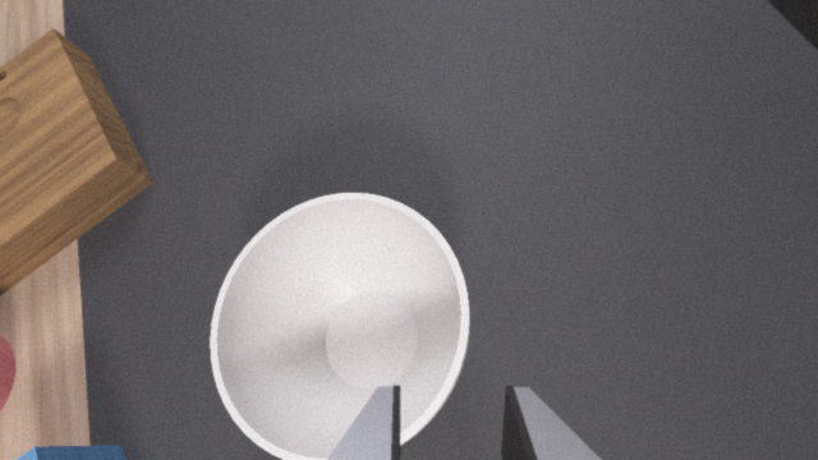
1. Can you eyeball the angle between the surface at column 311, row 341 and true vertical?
~48 degrees
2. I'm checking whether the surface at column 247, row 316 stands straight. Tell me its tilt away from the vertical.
~22 degrees
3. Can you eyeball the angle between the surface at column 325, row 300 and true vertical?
~47 degrees
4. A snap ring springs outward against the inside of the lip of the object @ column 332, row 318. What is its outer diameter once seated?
~11cm
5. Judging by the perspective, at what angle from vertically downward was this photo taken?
~25 degrees
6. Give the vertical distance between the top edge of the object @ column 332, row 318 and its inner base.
~5cm
